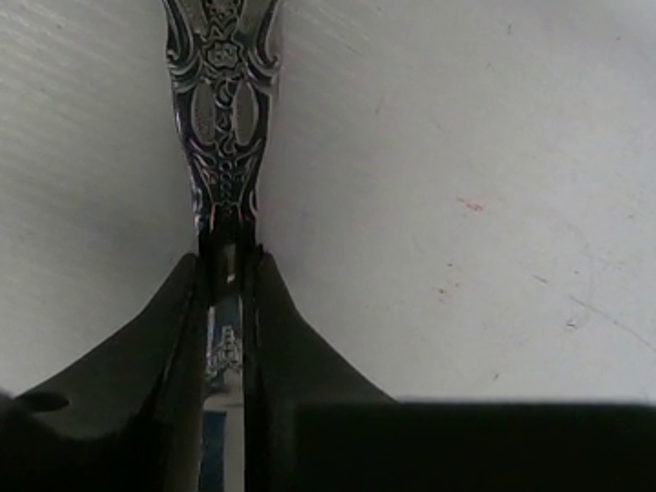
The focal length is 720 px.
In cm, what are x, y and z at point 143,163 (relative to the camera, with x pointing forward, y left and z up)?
(13.0, 3.4, 1.5)

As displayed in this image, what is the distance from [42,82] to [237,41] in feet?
0.12

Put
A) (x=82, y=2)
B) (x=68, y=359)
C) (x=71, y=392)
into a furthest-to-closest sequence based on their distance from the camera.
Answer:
(x=68, y=359)
(x=82, y=2)
(x=71, y=392)

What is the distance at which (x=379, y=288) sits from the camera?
15.0 cm

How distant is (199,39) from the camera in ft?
0.38

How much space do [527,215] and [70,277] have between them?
0.09 metres

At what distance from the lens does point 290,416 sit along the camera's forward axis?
0.116ft

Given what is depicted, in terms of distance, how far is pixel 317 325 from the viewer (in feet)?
0.51

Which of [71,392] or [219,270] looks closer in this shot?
[71,392]

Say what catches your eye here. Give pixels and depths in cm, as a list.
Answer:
- bare white table (589, 17): 12.2 cm
- ornate embossed handle (223, 17): 11.5 cm

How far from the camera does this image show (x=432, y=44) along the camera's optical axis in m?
0.12

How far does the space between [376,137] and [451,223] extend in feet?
0.08

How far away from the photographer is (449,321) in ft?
0.51

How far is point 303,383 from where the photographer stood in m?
0.08

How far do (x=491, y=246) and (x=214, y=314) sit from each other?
2.23 inches

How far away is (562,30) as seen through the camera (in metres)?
0.12

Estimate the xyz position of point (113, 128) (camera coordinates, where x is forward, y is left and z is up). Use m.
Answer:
(0.125, 0.039, 0.021)

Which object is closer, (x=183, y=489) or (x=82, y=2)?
(x=183, y=489)
